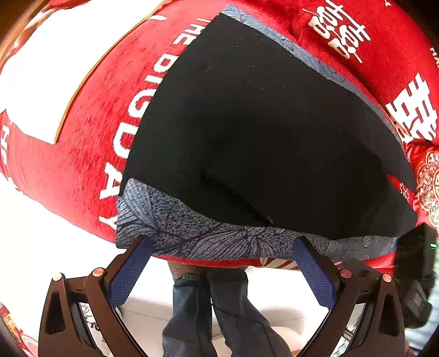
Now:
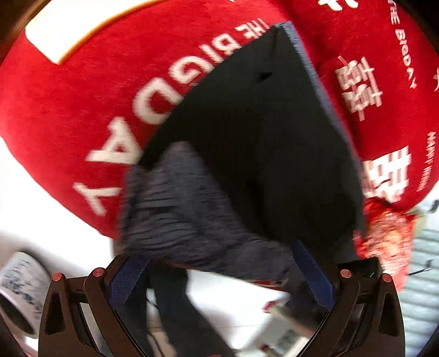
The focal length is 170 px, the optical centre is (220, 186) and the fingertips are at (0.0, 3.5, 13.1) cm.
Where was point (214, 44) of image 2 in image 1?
[156, 70]
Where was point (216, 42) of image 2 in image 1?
[157, 67]
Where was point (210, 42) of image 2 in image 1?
[153, 71]
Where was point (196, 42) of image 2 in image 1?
[140, 77]
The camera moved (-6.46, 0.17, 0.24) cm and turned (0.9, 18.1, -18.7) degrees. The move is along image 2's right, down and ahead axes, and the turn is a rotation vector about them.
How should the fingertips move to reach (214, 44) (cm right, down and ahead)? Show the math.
Same point in image 1: (156, 70)
Lens distortion: too large to triangulate
Estimated depth ≈ 12.0 cm
Right of the camera ≈ -0.5 cm
Down from the camera ≈ -13.5 cm
Offset = (right, down, depth) - fingertips = (-0.5, -13.5, 12.0) - (0.0, 3.5, 13.1) = (-0.5, -17.0, -1.1) cm
Between the fingers? no
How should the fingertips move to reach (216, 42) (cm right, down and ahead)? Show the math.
Same point in image 1: (157, 67)
Lens distortion: too large to triangulate
Estimated depth ≈ 12.0 cm
Right of the camera ≈ -0.3 cm
Down from the camera ≈ -13.9 cm
Offset = (right, down, depth) - fingertips = (-0.3, -13.9, 12.0) - (0.0, 3.5, 13.1) = (-0.3, -17.4, -1.1) cm
Between the fingers? no
